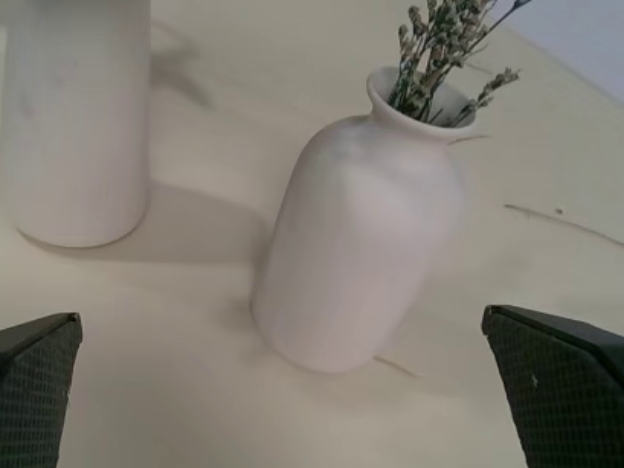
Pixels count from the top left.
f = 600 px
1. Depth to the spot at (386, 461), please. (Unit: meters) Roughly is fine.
0.27 meters
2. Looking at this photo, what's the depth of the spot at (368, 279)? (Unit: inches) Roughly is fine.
10 inches
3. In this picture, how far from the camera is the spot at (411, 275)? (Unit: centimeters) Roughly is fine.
27 centimeters
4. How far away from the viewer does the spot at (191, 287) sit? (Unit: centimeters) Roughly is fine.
32 centimeters
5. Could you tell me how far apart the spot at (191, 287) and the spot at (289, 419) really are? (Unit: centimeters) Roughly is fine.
9 centimeters
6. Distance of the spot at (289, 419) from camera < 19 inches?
yes
